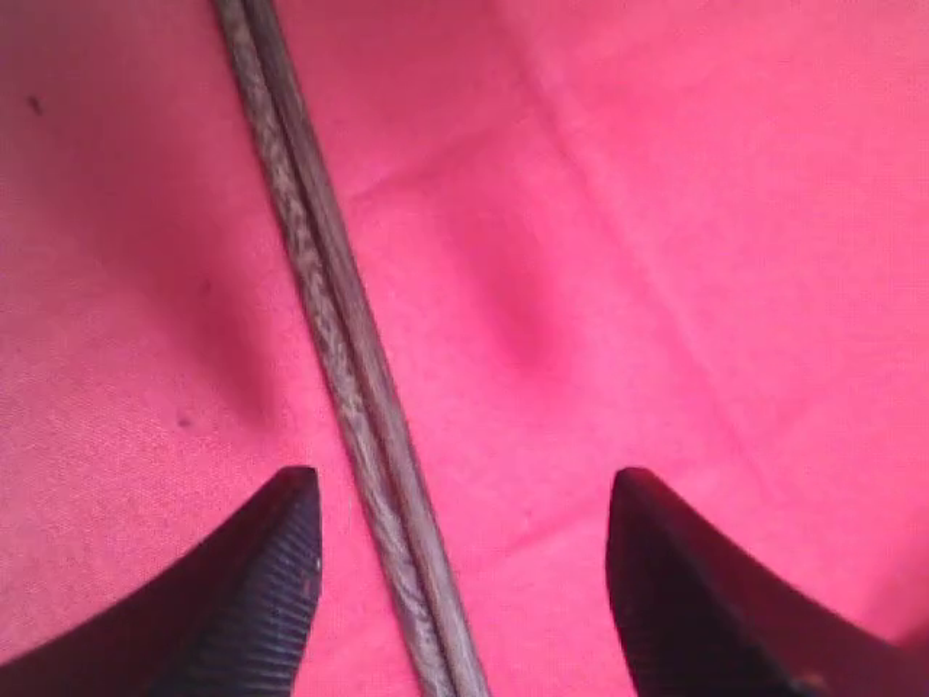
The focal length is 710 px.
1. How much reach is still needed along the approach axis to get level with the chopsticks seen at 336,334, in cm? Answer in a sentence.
The approach depth from the fingertips to the chopsticks seen at 336,334 is about 2.1 centimetres.
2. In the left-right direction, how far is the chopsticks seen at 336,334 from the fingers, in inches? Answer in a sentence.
Compared with the fingertips, the chopsticks seen at 336,334 sits off to the side by 1.0 inches left.
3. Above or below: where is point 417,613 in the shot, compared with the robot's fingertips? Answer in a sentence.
Point 417,613 appears below the robot's fingertips in the shot.
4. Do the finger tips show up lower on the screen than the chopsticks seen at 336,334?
Yes.
